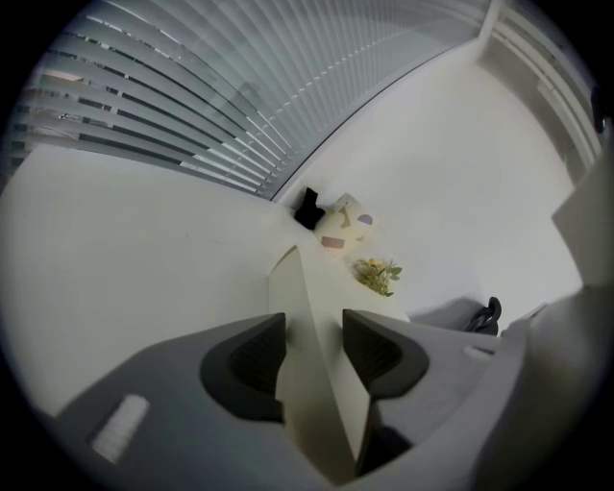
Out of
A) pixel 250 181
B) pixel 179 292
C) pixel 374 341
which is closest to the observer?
pixel 374 341

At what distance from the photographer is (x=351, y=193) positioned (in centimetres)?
62.7

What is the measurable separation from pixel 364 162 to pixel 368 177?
0.240ft

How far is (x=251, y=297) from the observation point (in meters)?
0.14

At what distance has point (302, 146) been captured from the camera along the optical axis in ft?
1.20

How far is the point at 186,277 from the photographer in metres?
0.10

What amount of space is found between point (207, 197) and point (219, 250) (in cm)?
10.9

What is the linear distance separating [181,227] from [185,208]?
36 mm

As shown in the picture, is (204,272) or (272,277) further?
(272,277)

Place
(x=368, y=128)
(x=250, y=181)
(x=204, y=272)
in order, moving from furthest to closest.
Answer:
(x=368, y=128) → (x=250, y=181) → (x=204, y=272)

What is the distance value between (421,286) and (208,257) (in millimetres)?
741

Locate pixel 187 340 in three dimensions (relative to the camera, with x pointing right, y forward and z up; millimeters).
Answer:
(-51, 45, -41)

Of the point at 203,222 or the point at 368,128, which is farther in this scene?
the point at 368,128

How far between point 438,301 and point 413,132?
782 mm

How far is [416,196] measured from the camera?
0.52 metres

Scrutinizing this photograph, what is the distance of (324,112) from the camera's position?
0.30 m

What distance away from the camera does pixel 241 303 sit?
124mm

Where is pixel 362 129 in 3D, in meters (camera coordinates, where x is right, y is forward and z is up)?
(0.191, 0.402, 0.403)

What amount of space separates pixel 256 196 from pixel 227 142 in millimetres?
153

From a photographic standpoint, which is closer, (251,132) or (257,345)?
(257,345)

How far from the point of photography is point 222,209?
206mm

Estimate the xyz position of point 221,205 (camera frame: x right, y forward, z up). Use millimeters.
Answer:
(-139, 212, 65)

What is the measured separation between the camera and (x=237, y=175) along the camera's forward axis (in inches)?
12.14
